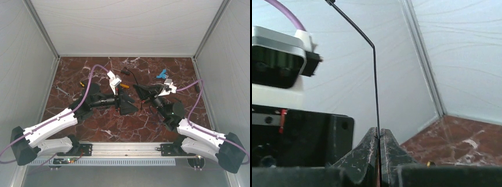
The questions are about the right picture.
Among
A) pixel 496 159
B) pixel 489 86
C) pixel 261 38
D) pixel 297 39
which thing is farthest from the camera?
pixel 489 86

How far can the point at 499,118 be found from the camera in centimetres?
74.9

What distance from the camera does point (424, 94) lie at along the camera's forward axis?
0.972 metres

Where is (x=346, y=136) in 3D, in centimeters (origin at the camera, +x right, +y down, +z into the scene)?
(-2.7, 3.8, 19.9)

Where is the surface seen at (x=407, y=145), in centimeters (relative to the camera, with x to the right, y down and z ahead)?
(11.2, 19.6, 83.3)

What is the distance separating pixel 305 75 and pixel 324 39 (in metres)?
0.613

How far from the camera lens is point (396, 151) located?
9.8 centimetres

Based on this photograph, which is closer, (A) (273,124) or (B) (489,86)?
(A) (273,124)

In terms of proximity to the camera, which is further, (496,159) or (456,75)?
(456,75)

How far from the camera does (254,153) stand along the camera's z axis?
170mm

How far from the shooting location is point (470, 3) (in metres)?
0.662

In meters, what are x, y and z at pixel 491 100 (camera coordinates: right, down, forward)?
(0.383, 0.022, 0.751)

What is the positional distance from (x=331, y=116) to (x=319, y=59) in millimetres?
51

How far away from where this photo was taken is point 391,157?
0.299ft

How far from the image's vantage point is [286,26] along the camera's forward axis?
2.372 ft

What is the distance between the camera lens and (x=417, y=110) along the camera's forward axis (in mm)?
959

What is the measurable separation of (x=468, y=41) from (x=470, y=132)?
0.304 meters

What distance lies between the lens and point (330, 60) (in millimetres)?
788

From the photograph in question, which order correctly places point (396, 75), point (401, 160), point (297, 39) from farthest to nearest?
point (396, 75) → point (297, 39) → point (401, 160)

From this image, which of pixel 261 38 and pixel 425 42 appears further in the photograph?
pixel 425 42

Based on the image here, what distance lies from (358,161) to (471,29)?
71.9 centimetres

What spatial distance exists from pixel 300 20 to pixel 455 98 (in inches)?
24.97

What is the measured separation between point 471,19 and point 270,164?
0.687 metres
